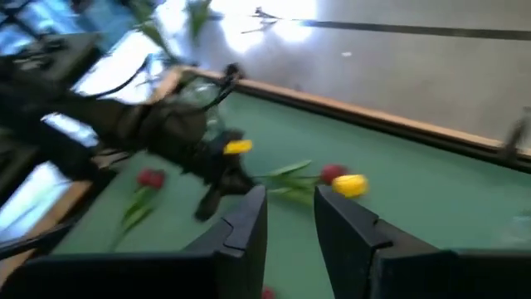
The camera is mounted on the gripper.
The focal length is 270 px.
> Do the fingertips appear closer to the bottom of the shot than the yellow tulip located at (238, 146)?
yes
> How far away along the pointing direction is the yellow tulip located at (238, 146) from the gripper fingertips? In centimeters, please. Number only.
30.0
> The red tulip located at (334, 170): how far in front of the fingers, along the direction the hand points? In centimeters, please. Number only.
31.9
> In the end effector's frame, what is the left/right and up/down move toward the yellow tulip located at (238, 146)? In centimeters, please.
6.2 left and 8.7 down
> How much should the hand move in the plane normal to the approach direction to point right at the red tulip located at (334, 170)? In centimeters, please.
9.6 right and 13.7 down
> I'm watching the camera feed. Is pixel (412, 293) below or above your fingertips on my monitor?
below
